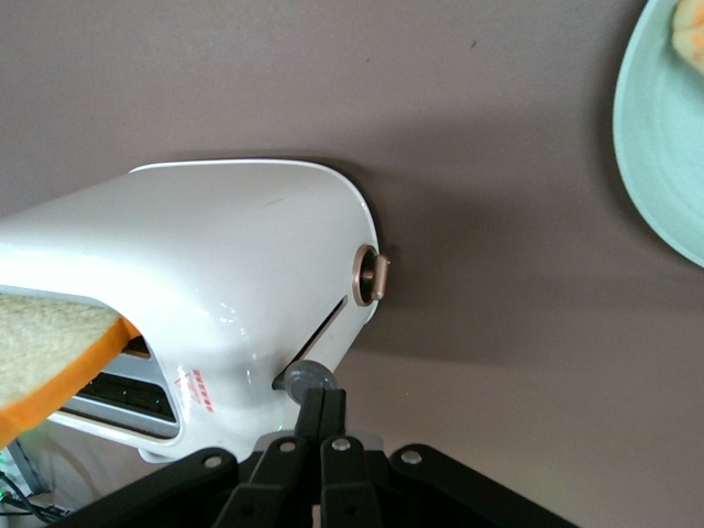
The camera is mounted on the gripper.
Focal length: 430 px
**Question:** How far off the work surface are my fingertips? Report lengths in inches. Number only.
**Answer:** 6.4

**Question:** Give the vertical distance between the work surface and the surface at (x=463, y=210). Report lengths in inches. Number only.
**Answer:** 0.0

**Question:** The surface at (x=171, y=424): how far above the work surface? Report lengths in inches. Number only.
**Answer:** 6.0

